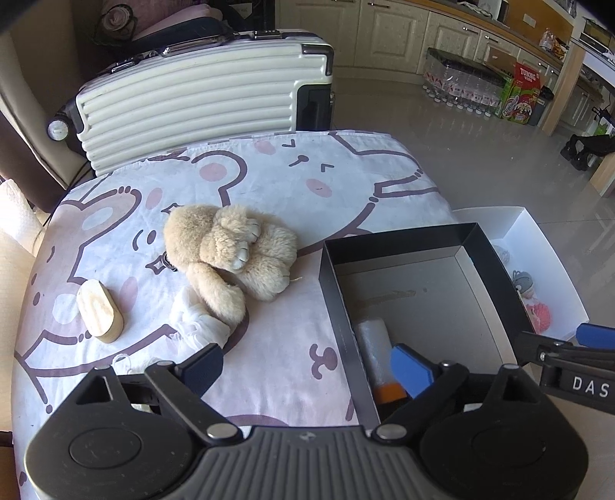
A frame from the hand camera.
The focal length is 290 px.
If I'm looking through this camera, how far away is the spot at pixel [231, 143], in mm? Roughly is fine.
460 millimetres
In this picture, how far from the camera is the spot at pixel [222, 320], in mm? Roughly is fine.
283 millimetres
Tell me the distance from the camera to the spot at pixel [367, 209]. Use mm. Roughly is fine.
396 millimetres
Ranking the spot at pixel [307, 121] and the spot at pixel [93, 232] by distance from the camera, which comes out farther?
The spot at pixel [307, 121]
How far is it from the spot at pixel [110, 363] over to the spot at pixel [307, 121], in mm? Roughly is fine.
512 millimetres
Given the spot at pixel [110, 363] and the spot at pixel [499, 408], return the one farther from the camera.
The spot at pixel [110, 363]
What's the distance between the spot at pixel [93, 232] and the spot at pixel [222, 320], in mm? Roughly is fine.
303 millimetres
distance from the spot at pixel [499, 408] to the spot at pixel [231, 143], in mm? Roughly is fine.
523 millimetres
